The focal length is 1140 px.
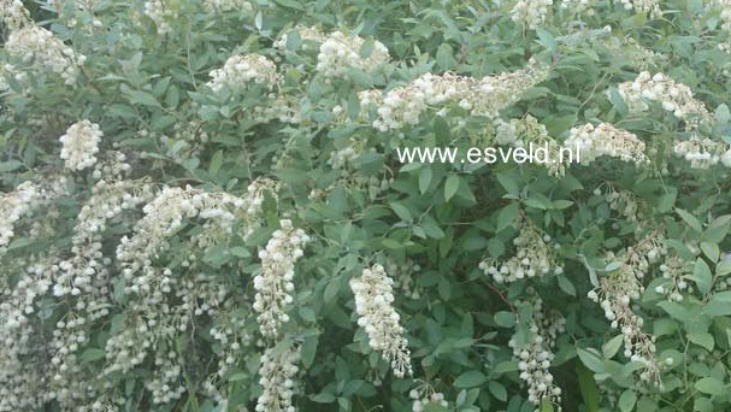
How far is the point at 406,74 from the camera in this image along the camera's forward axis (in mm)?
2666

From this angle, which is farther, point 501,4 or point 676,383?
point 501,4

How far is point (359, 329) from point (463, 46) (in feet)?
2.63

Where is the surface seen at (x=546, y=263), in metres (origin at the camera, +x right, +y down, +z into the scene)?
(0.37, 0.12, 2.36)

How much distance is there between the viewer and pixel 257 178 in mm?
2738

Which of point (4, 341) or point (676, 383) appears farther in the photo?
point (4, 341)

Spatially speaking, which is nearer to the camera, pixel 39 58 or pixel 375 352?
pixel 375 352

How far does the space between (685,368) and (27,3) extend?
3.40 meters

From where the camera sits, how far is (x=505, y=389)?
2.54 metres

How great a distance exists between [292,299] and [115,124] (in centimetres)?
100

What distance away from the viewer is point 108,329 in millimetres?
2794

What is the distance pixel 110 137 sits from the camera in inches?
122

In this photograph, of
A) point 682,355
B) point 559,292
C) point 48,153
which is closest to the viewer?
point 682,355

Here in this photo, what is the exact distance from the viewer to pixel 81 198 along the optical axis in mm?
2953

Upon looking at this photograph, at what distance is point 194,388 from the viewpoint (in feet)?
8.92

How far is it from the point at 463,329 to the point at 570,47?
0.68m

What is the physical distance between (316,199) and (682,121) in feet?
2.75

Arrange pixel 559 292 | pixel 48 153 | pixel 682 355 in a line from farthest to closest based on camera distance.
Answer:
pixel 48 153 → pixel 559 292 → pixel 682 355

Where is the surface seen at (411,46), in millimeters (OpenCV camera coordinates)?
(127, -441, 3150)

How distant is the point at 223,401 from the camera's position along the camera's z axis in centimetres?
260

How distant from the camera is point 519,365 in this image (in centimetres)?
243

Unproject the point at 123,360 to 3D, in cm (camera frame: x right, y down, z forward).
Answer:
(-53, 34, 262)

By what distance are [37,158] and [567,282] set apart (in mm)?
1477
